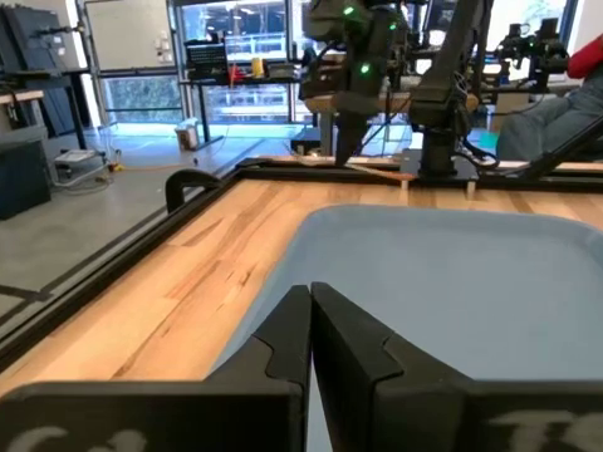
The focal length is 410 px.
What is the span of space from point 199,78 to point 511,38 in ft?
8.00

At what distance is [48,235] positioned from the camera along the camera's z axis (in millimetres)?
2346

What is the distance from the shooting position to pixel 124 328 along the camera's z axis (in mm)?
379

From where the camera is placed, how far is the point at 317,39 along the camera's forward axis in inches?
20.28

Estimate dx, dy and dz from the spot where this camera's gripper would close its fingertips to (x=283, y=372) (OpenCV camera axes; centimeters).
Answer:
(-0.4, 0.2, -4.9)

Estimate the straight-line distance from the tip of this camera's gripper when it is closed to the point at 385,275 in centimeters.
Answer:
35.6

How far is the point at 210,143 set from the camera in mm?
3983

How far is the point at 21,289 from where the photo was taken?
1802 millimetres

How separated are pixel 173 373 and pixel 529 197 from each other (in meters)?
0.59

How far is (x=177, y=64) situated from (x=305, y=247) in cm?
428.6

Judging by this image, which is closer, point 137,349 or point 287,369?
point 287,369

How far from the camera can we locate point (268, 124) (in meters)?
4.13

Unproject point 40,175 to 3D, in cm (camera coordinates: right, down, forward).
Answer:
(-190.4, -37.2, 281.3)

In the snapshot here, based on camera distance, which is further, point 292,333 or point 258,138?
point 258,138

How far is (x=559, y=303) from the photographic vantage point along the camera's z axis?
404 mm

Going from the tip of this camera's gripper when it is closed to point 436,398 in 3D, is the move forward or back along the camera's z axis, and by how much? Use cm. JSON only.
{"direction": "back", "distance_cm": 6.7}

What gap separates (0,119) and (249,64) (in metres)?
2.10

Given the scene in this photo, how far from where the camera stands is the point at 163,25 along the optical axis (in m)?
4.05

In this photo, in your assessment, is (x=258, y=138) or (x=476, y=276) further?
(x=258, y=138)

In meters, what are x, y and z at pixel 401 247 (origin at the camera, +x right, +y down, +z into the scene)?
(0.121, 0.027, 0.511)

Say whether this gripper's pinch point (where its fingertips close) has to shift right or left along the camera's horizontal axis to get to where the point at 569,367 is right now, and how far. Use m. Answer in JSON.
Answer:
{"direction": "right", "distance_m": 0.204}

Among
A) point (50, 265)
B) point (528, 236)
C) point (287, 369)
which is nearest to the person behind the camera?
point (287, 369)

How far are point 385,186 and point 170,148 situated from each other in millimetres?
3565

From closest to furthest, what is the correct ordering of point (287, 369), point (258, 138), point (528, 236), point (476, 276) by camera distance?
point (287, 369), point (476, 276), point (528, 236), point (258, 138)

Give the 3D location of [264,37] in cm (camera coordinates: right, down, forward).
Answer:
(-37.7, -187.2, 401.5)

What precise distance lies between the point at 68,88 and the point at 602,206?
13.175 ft

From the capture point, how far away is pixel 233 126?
4173 mm
